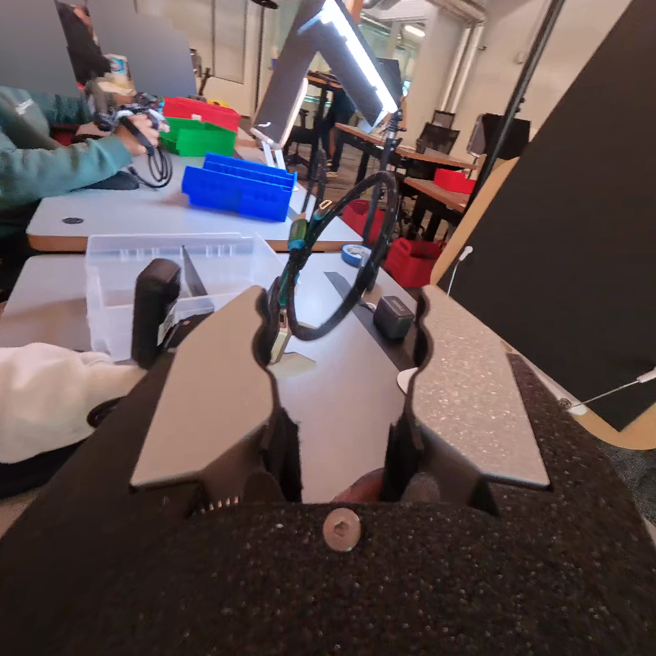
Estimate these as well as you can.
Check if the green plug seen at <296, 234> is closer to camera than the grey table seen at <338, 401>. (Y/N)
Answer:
Y
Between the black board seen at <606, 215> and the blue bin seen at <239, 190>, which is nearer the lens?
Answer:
The black board is closer.
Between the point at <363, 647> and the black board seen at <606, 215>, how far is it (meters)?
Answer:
approx 0.453 m
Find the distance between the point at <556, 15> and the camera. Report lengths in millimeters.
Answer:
1064 mm.
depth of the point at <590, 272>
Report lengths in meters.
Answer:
Somewhere near 0.340 m.
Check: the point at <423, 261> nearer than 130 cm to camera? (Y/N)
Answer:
N
